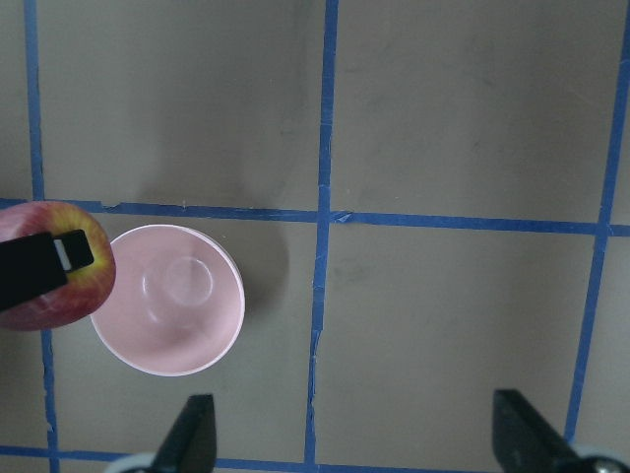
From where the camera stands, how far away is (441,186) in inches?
14.90

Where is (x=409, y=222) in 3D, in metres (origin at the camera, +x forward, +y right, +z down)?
(0.384, 0.079, -0.013)

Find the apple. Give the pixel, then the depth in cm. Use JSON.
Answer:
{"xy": [94, 285], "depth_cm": 26.7}

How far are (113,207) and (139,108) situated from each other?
0.280ft

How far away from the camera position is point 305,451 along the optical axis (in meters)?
0.426

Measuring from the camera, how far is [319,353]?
408 mm

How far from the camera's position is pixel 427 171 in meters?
0.376

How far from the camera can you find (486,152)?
1.223 feet

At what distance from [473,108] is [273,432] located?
0.333m

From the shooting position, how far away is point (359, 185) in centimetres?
38.0

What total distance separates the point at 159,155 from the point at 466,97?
0.254 metres

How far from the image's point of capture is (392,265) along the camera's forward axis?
39.1cm

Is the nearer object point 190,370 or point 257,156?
point 190,370

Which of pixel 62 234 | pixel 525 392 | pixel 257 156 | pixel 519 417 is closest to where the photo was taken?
pixel 519 417

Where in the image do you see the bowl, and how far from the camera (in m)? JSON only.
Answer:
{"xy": [172, 316], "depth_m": 0.405}

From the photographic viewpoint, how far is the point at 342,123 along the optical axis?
0.371 metres

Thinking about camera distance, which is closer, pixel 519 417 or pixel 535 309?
pixel 519 417

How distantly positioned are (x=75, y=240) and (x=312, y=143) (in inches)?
7.64

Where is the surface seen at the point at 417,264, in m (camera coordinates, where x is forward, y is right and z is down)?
(0.390, 0.087, 0.023)
